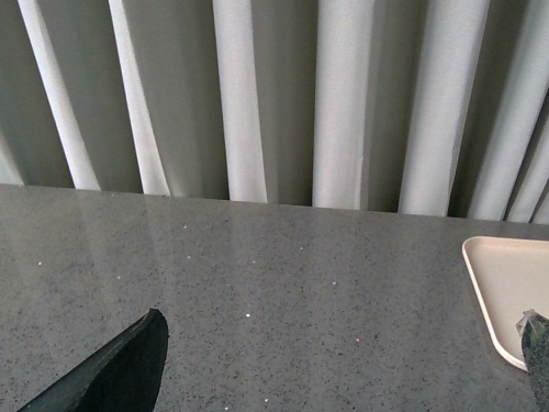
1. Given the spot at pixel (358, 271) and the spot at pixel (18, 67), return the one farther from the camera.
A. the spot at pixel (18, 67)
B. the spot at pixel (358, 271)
A
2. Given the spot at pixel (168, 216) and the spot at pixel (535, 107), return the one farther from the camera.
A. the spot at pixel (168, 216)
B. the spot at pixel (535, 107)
A
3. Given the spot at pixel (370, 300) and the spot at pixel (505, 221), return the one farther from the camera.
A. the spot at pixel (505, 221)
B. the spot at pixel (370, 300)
A
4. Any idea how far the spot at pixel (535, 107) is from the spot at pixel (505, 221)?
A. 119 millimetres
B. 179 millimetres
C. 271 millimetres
B
